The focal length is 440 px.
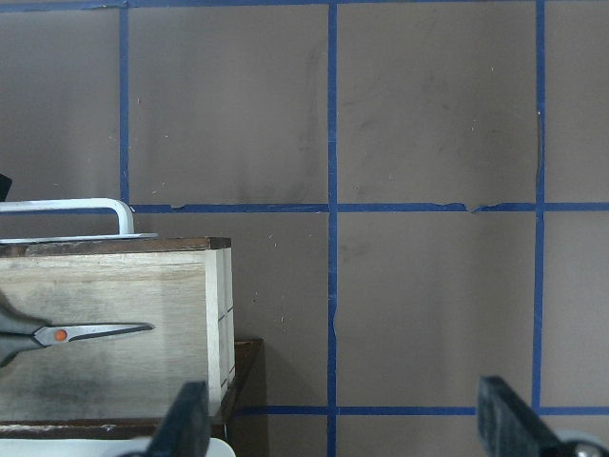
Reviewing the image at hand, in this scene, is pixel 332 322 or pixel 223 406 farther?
pixel 332 322

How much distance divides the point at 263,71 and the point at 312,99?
6.5cm

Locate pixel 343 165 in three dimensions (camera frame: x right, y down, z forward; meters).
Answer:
(0.043, -0.075, 0.511)

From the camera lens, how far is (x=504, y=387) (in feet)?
0.434

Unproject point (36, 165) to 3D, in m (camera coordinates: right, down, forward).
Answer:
(-0.318, -0.077, 0.520)

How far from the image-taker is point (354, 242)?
51.4cm

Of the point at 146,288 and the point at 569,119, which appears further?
the point at 569,119

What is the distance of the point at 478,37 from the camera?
50.1cm

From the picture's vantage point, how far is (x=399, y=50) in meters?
0.504

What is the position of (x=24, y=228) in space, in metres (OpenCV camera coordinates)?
(-0.334, -0.003, 0.523)

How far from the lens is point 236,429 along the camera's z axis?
52.4cm

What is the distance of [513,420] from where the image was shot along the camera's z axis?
119mm

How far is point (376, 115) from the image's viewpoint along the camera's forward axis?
19.99 inches

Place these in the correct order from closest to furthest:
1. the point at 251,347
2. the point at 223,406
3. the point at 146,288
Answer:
the point at 223,406, the point at 146,288, the point at 251,347

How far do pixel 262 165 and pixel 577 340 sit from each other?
0.419 m

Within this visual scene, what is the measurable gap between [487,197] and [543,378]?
222 millimetres

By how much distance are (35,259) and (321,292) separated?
290mm

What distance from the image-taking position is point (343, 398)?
0.521 meters

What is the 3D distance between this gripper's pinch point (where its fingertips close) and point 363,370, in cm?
37.8

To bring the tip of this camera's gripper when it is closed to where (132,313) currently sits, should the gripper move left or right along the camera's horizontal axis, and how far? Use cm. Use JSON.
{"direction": "left", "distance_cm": 16.8}

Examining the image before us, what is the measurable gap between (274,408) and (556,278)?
362mm

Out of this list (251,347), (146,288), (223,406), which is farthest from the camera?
(251,347)

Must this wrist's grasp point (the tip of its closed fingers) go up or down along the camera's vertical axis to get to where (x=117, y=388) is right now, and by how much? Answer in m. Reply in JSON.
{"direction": "down", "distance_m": 0.085}

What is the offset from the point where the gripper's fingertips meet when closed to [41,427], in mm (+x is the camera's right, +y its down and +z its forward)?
(-202, 83, 154)

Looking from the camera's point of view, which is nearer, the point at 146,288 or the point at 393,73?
the point at 146,288

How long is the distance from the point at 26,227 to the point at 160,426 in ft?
1.649

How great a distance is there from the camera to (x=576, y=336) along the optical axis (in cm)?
51.1
